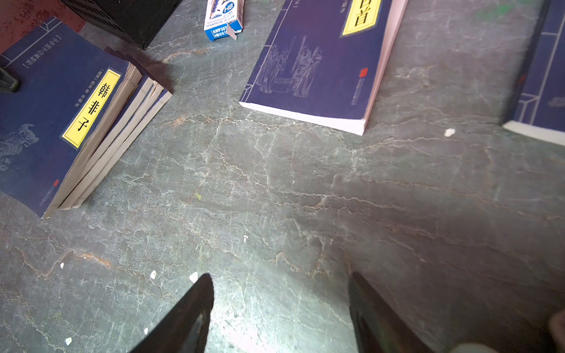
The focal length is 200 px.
camera frame (x right, y down, z forward): where is the yellow title label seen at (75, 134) relative to the fingertip point, in cm?
(-23.5, -9.3, 13.3)
How would the fingertips need to move, in cm along the camera axes x right, y down, z forward, to reach the dark blue book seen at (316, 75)? Give x, y, z.
(3.5, -13.8, 9.3)
